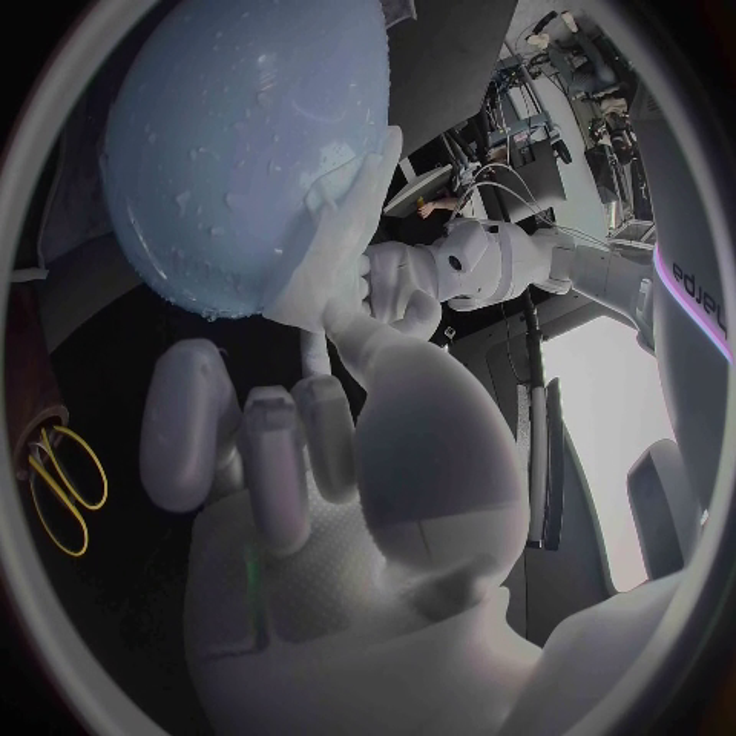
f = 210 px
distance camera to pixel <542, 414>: 43.2 cm
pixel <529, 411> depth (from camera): 46.9 cm
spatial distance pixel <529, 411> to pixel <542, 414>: 4.0 cm
